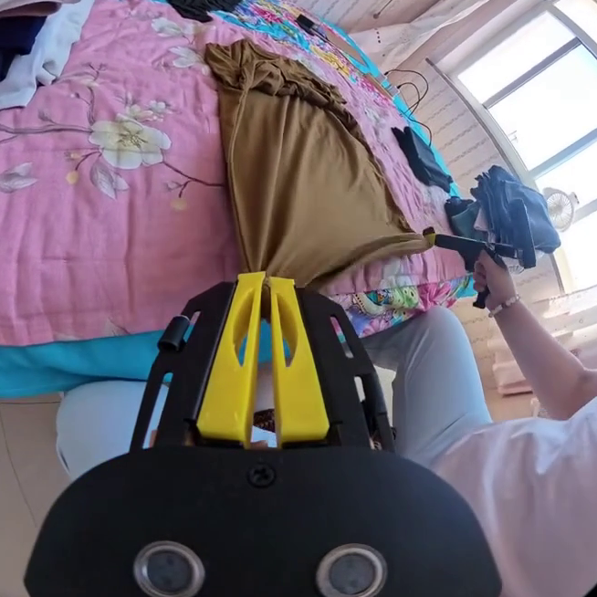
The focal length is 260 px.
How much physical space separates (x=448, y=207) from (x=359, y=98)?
0.508 metres

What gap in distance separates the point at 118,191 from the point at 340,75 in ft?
3.247

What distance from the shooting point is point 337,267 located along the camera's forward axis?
1.225 feet

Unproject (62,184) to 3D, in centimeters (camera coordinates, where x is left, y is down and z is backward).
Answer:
(24.3, -11.3, -17.6)

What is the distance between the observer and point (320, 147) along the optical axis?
450 mm

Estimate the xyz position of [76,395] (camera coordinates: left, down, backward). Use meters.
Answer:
(0.221, 0.106, -0.190)

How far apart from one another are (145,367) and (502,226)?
95.4cm

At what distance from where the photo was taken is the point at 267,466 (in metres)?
0.051

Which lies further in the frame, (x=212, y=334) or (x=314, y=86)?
(x=314, y=86)

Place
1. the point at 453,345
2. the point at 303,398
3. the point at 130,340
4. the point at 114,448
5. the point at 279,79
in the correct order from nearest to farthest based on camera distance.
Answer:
1. the point at 303,398
2. the point at 114,448
3. the point at 130,340
4. the point at 279,79
5. the point at 453,345

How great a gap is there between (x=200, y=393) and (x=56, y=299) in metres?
0.217

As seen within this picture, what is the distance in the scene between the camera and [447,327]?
546 millimetres

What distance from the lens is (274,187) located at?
337 millimetres

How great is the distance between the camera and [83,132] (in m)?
0.189

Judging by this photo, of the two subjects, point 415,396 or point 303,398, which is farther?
point 415,396

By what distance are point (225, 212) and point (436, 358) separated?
0.496 metres

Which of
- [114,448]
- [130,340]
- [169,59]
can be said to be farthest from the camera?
[169,59]

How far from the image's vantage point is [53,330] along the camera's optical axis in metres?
0.168

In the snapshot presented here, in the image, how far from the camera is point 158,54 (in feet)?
0.935

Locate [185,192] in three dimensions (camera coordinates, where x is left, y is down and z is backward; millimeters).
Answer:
(131, -124, -266)

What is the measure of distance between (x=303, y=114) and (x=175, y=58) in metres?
0.286

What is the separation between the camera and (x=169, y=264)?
0.243m
